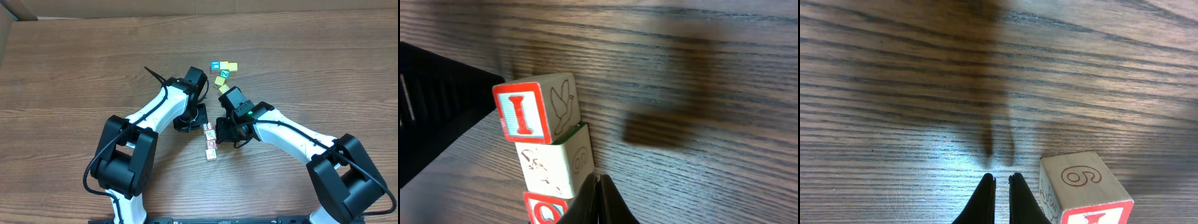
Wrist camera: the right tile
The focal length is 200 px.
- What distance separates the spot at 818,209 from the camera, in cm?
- around 10.4cm
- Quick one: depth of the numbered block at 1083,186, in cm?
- around 8.6cm
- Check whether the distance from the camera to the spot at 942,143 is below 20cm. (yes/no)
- yes
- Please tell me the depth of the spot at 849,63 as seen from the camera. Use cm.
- around 7.2cm
